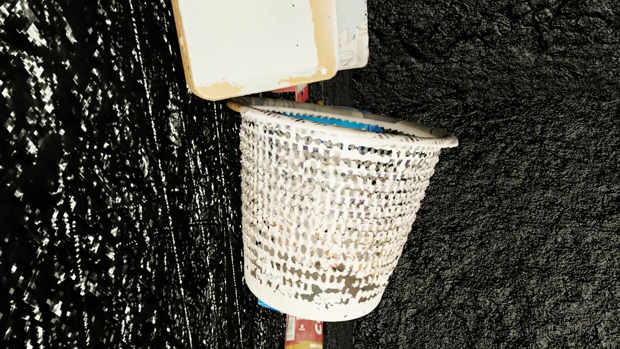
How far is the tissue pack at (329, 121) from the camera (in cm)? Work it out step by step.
Endpoints: (276, 112), (383, 130)
Real size ~ 14.8 cm
Size in pixels = sqrt((383 - 276)**2 + (130 - 112)**2) = 109 px
Focal length ~ 440 px
Distance = focal length * real size / size in pixels = 440 * 14.8 / 109 = 59.7 cm
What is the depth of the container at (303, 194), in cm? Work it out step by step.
Endpoints: (258, 188), (362, 188)
Real size ~ 14.3 cm
Size in pixels = 362 - 258 = 104 px
Distance = focal length * real size / size in pixels = 440 * 14.3 / 104 = 60.5 cm
